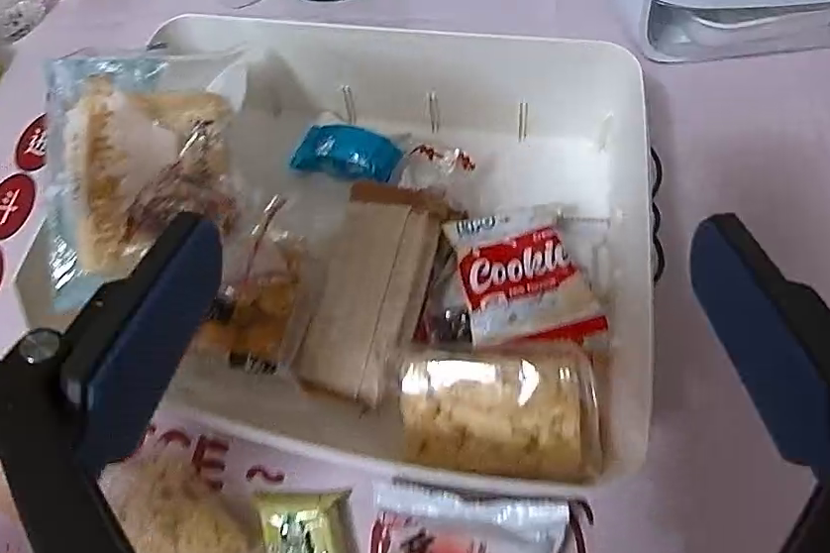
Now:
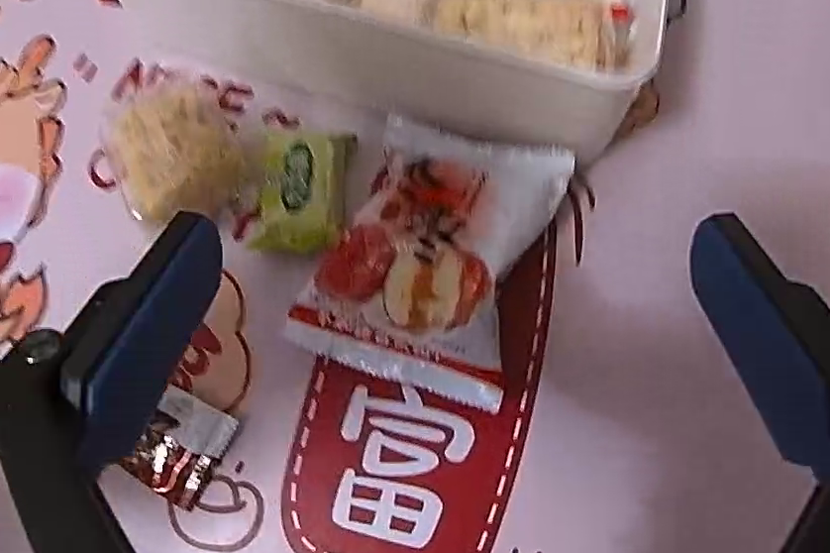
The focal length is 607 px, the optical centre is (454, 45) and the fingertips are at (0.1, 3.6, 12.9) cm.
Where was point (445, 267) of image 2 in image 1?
out of view
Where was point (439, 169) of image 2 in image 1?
[438, 548]
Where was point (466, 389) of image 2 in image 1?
out of view
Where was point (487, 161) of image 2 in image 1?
[483, 522]
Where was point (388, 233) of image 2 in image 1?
out of view
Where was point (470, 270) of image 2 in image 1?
out of view
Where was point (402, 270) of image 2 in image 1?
out of view
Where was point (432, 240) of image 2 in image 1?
out of view
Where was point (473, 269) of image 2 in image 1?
out of view
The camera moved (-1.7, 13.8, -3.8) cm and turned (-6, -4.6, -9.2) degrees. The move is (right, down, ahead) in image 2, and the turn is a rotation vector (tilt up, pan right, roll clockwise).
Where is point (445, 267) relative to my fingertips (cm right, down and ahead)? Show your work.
Match in image 1: out of view, so can't triangulate
Estimated depth ≈ 22.1 cm
Right of the camera ≈ -0.3 cm
Down from the camera ≈ 8.5 cm
From the fingertips = (right, down, depth) - fingertips = (-0.3, 8.5, 22.1) - (0.1, 3.6, 12.9) = (-0.4, 4.9, 9.2) cm
Would closing now pinch that exact spot? no
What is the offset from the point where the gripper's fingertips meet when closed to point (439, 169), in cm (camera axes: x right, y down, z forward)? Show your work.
Match in image 1: (438, 548)
Lens distortion: too large to triangulate
Estimated depth ≈ 25.6 cm
Right of the camera = (x - centre x) × depth / focal length = (439 - 454) × 25.6 / 607 = -0.6 cm
Down from the camera = (y - centre y) × depth / focal length = (169 - 45) × 25.6 / 607 = 5.2 cm
From the fingertips = (right, down, depth) - fingertips = (-0.6, 5.2, 25.6) - (0.1, 3.6, 12.9) = (-0.7, 1.6, 12.7) cm
Would closing now pinch that exact spot? no
